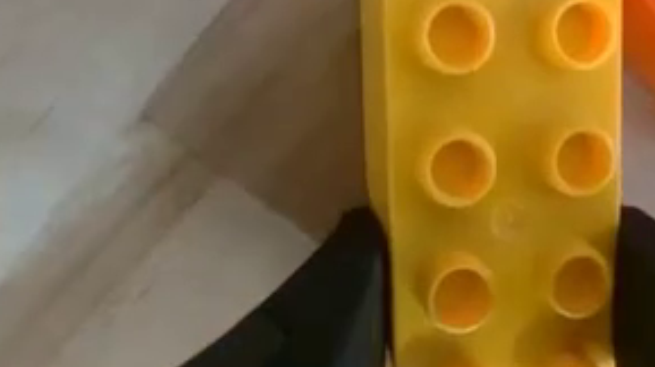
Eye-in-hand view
Operator: Could you work out the distance between pixel [443, 259] and pixel [200, 127], in centimeters?
Robot: 3.7 cm.
Operator: Is the camera more than 7.5 cm away from pixel [89, 23]? Reply YES or NO.
Robot: YES.
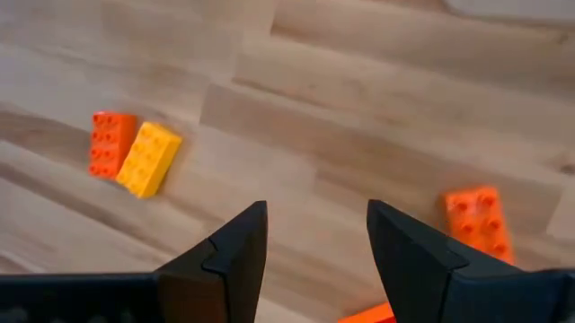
Operator: Could you work out the distance between pixel [48, 92] and pixel [254, 95], in centimeters?
Robot: 24.4 cm.
Operator: Is the camera more than 20 cm away from pixel [48, 92]? Reply YES or NO.
Robot: YES.
